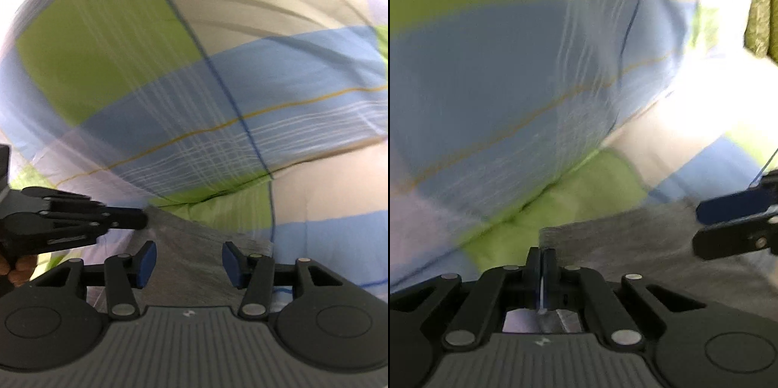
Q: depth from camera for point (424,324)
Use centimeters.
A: 5.7
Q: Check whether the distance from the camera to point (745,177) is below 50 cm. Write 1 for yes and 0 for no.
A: 1
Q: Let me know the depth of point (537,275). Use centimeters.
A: 10.5
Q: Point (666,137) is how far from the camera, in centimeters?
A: 29.4
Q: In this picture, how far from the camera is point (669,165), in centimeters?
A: 26.9
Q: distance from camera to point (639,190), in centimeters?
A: 24.4
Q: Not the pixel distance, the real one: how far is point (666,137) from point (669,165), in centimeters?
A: 4.2
